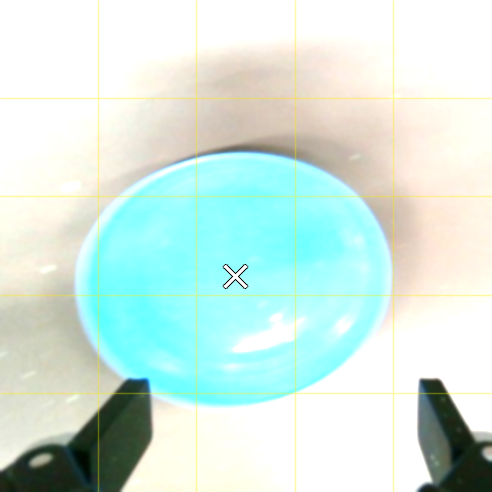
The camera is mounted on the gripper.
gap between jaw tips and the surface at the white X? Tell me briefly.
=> It measures 16.3 centimeters.
